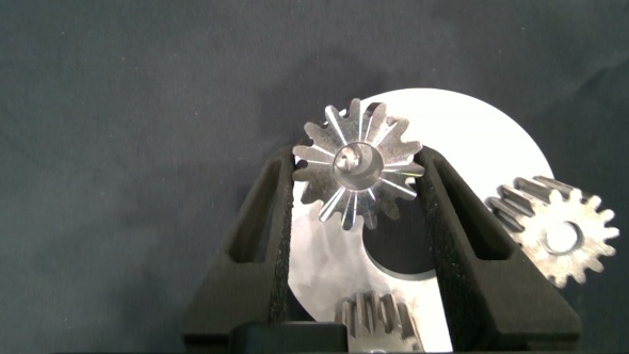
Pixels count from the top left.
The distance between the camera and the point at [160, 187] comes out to 7.2 inches.
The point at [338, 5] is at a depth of 6.2 inches.
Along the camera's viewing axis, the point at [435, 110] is 6.0 inches out.
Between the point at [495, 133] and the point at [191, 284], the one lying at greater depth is the point at [191, 284].
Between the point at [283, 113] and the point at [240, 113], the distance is 0.8 inches.
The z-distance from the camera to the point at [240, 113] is 6.7 inches.
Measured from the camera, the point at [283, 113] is 6.7 inches away.
